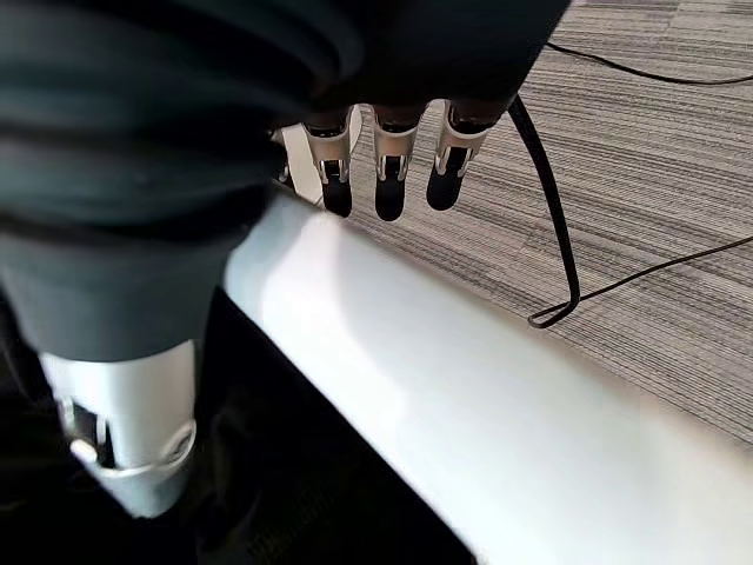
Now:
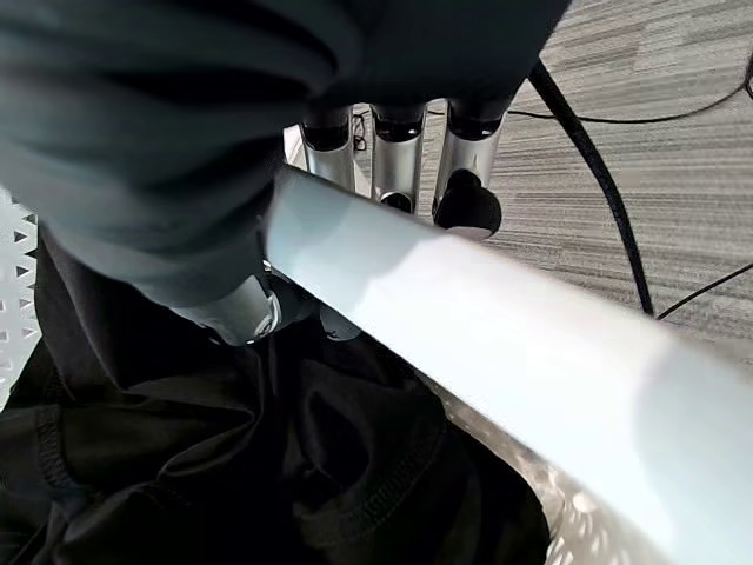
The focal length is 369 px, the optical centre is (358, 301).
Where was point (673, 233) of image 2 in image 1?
[677, 202]
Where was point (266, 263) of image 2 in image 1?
moved
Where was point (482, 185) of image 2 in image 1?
moved
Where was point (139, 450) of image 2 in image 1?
out of view
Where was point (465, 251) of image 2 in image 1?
moved
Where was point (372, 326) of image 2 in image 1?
moved
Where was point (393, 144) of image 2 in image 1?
moved
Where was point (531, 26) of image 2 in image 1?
on the gripper
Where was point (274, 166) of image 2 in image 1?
on the gripper
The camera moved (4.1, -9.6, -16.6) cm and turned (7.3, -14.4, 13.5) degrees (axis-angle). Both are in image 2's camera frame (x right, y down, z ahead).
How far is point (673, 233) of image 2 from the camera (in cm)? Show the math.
Same point in image 1: (677, 202)
Lens distortion: small
With the camera's turn undone = (677, 202) rotated by (-7.3, 14.4, -13.5) degrees = (826, 128)
Disparity in x = 826 - 673 = 153 px
Pixels from centre = 826 - 358 = 468 px
Depth = (focal length · move right - pixels from centre · move ahead) / disparity = (369 · 4.1 - 468 · (-16.6)) / 153 = (1512.9 - (-7768.8)) / 153 = 9281.7 / 153 = 60.7 cm
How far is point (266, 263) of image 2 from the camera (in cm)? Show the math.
Same point in image 1: it moved, so can't triangulate
Estimated depth ≈ 8.2 cm
